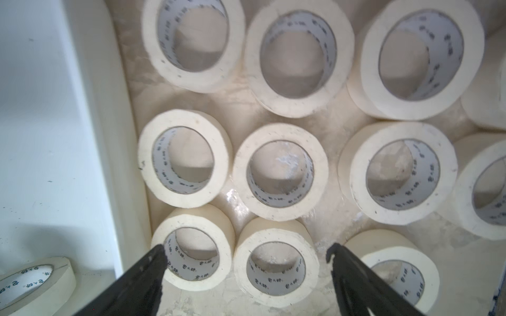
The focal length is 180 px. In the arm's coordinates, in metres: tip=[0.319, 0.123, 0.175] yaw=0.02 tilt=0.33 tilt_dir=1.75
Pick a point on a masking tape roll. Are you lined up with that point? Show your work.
Masking tape roll: at (181, 193)
Where the gripper would land: (257, 177)
Error right in the image: about -0.097 m
Error up in the image: about -0.015 m
Image right, in the arm's axes = (cos(yaw), sin(yaw)) = (cos(0.02), sin(0.02)) = (1.000, 0.020)
Image up, in the arm's axes = (-sin(yaw), cos(yaw)) = (-0.020, 1.000)
Move = error right * image right + error up * image up = -0.097 * (1.000, 0.020) + (-0.015) * (-0.020, 1.000) = (-0.097, -0.017) m
New position = tip + move = (0.319, 0.123) + (-0.097, -0.017) = (0.222, 0.106) m
Length of the move = sqrt((-0.097)^2 + (-0.017)^2) = 0.098 m
Lined up (within 0.02 m)? 0.098 >= 0.02, so no
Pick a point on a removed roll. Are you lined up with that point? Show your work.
Removed roll: at (398, 207)
Where the gripper would land: (257, 177)
Error right in the image: about 0.177 m
Error up in the image: about -0.025 m
Image right, in the arm's axes = (cos(yaw), sin(yaw)) = (cos(0.02), sin(0.02)) = (1.000, 0.020)
Image up, in the arm's axes = (-sin(yaw), cos(yaw)) = (-0.020, 1.000)
Move = error right * image right + error up * image up = 0.177 * (1.000, 0.020) + (-0.025) * (-0.020, 1.000) = (0.177, -0.021) m
New position = tip + move = (0.319, 0.123) + (0.177, -0.021) = (0.496, 0.102) m
Length of the move = sqrt(0.177^2 + (-0.021)^2) = 0.178 m
Lined up (within 0.02 m)? 0.178 >= 0.02, so no
